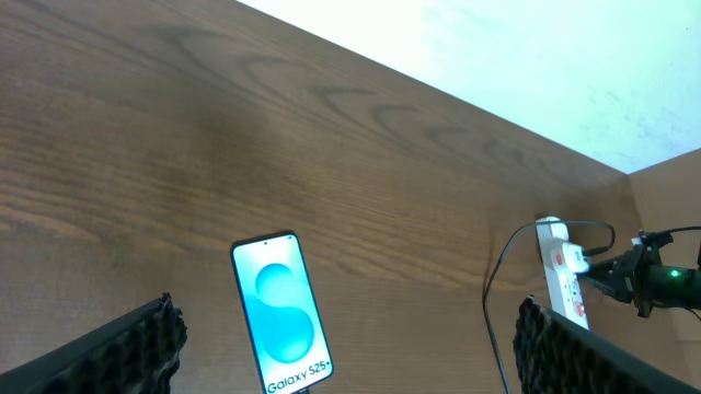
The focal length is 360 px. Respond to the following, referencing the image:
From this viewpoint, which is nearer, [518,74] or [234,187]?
[234,187]

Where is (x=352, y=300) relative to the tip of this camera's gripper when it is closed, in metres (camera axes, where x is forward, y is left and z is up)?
(0.328, 0.000, -0.089)

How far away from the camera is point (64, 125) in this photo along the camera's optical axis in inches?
13.22

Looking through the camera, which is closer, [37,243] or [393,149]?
[37,243]

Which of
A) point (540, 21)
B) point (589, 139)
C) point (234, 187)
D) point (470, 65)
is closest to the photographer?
point (234, 187)

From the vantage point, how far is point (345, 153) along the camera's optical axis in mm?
491

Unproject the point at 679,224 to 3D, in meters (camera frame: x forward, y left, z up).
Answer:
(0.821, -0.761, -0.064)

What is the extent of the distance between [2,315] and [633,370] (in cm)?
38.9

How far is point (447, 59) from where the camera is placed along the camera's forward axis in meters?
0.580

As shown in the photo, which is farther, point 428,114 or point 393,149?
point 428,114

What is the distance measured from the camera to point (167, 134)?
0.381 metres

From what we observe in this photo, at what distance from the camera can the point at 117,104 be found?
36.6cm

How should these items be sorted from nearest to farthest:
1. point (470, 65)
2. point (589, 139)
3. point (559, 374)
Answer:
point (559, 374)
point (470, 65)
point (589, 139)

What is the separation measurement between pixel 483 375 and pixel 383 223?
0.814 ft

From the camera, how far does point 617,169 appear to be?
91.7cm

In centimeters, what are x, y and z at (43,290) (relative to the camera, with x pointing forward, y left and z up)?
(29.0, 25.5, -7.7)

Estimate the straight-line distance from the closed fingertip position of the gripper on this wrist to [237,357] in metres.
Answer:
0.298

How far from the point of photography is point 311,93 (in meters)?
0.497

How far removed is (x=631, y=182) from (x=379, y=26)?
83.4 cm

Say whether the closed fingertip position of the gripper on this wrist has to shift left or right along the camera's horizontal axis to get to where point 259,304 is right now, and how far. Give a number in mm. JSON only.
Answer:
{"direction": "left", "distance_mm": 95}

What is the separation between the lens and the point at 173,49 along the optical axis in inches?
16.42

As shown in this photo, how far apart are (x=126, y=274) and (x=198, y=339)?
0.293 ft

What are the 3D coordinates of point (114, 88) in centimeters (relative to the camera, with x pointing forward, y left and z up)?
(37.0, 25.1, 11.5)

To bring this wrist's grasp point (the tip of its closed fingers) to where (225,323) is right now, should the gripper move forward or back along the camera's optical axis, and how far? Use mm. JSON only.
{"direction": "forward", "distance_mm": 253}

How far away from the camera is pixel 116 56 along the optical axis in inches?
15.03

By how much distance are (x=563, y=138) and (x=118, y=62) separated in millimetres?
832

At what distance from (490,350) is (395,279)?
7.14 inches
